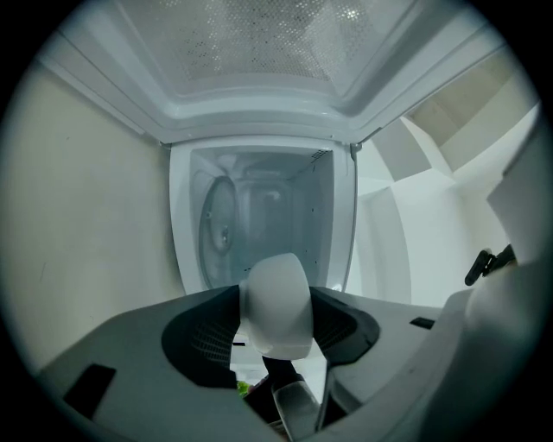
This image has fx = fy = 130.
Which is nearest the camera out of the surface at x=263, y=185 and the surface at x=252, y=327? -> The surface at x=252, y=327.
The bowl and the surface at x=296, y=250: which one is nearer to the camera? -> The bowl.
What is the distance between the camera and the surface at x=276, y=323? -> 8.2 centimetres.
